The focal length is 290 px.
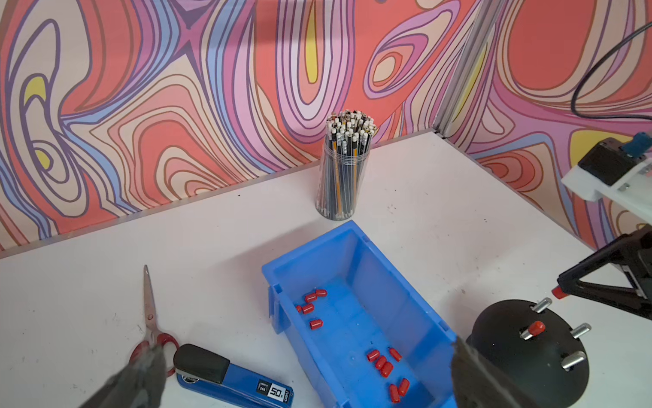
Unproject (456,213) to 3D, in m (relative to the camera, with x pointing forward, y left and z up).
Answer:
(0.637, -0.276, -0.018)

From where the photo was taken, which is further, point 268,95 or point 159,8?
point 268,95

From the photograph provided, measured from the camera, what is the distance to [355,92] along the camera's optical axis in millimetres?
670

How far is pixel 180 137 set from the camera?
20.25 inches

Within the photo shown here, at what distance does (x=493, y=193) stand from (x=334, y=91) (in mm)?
428

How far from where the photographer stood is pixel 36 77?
0.358 metres

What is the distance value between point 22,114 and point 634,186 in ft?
2.315

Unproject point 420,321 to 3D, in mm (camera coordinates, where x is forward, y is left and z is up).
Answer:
(370, -116, -136)

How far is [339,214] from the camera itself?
0.574 metres

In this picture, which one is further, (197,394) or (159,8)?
(159,8)

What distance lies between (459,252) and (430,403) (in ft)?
0.862

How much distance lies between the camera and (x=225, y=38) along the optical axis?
1.507 feet

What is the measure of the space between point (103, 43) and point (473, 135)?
0.861m

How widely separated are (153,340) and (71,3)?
0.429 metres

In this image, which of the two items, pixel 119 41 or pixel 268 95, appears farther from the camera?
pixel 268 95

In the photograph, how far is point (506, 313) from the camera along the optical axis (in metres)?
0.380

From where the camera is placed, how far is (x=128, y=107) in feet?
1.441

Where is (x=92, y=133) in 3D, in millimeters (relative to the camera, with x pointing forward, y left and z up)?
(433, 376, 106)

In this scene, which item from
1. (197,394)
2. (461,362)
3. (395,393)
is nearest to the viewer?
(461,362)

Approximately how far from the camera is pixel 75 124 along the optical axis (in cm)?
41.3

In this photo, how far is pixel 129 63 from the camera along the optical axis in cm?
40.8

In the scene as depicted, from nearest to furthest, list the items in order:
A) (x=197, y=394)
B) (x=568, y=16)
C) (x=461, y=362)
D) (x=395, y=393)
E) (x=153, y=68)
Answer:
(x=461, y=362) < (x=197, y=394) < (x=395, y=393) < (x=153, y=68) < (x=568, y=16)

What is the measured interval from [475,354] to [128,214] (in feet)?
2.063
